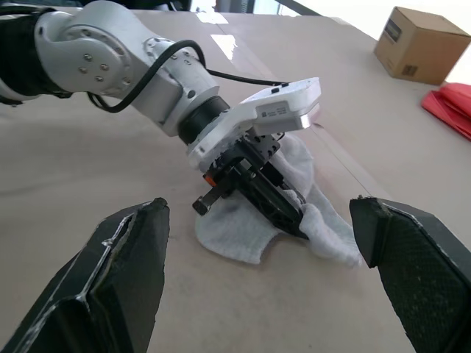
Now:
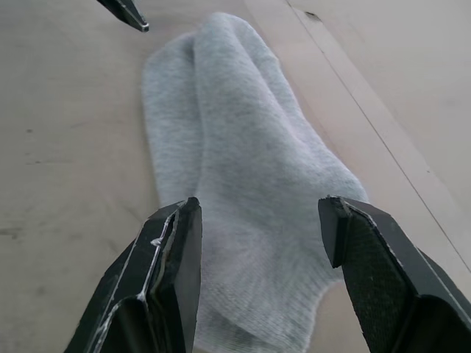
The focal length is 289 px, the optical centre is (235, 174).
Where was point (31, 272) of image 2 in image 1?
[186, 249]
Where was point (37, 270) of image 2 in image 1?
[189, 248]
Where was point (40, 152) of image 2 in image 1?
[178, 193]
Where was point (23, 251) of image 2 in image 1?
[181, 239]
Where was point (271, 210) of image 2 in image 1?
[307, 214]
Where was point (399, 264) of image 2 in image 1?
on the gripper
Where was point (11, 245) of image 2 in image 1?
[174, 237]
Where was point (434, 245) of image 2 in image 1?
hidden
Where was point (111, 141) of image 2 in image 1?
hidden
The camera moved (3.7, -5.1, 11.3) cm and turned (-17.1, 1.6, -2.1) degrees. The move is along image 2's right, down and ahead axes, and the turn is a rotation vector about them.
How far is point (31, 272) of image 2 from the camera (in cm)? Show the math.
Same point in image 1: (186, 249)
Lens distortion: small
Without the rotation = (186, 249) rotated by (17.1, -1.6, 2.1) degrees = (178, 159)
Disparity in x = 178 - 31 = 147 px
Pixels from centre = 178 - 235 = -57 px
Depth = (focal length · move right - pixels from centre · move ahead) / disparity = (289 · 3.7 - (-57) · 11.3) / 147 = (1069.3 - (-644.1)) / 147 = 1713.4 / 147 = 11.7 cm
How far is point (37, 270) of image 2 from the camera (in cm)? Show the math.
Same point in image 1: (189, 248)
Lens distortion: small
Without the rotation = (189, 248) rotated by (17.1, -1.6, 2.1) degrees = (181, 159)
Disparity in x = 181 - 37 = 144 px
Pixels from centre = 181 - 235 = -54 px
Depth = (focal length · move right - pixels from centre · move ahead) / disparity = (289 · 3.7 - (-54) · 11.3) / 144 = (1069.3 - (-610.2)) / 144 = 1679.5 / 144 = 11.7 cm
